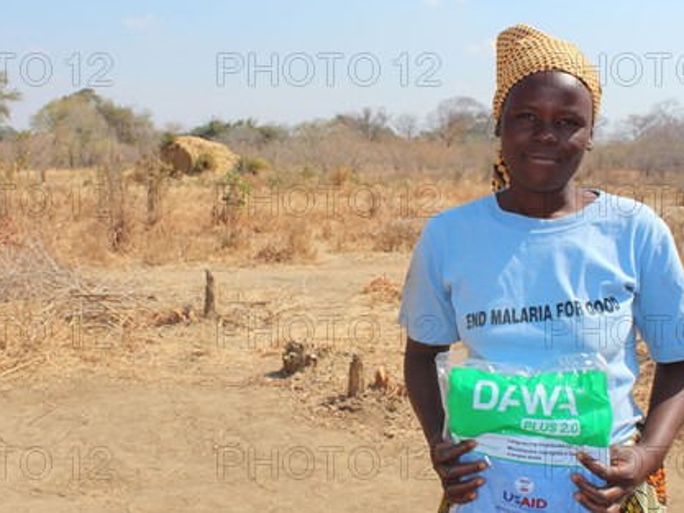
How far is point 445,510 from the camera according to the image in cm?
152

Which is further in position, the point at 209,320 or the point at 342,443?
the point at 209,320

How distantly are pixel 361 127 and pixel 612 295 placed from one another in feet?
116

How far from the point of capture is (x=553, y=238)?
142 cm

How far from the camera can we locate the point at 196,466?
404 cm

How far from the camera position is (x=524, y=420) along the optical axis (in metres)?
1.29

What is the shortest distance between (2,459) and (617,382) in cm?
352

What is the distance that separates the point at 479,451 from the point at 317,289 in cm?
687

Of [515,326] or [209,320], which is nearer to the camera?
[515,326]

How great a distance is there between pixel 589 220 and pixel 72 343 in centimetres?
492

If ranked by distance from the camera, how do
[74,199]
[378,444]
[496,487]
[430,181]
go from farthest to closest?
[430,181], [74,199], [378,444], [496,487]

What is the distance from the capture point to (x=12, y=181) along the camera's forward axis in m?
10.8

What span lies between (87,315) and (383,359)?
7.44ft

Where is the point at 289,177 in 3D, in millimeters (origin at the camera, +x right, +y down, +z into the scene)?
(-1084, -1634, 17199)

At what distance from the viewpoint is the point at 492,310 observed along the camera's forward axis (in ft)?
4.58

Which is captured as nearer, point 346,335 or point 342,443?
point 342,443

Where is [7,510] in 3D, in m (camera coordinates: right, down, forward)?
(-1.42, 1.08, 3.59)

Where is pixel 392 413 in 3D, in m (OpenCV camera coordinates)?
(0.28, 0.87, 4.58)

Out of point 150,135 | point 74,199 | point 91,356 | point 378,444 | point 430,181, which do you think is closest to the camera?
point 378,444

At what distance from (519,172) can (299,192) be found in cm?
1395

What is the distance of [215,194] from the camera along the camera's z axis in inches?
474

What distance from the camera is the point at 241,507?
3.64 metres

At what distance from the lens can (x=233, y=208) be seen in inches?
454
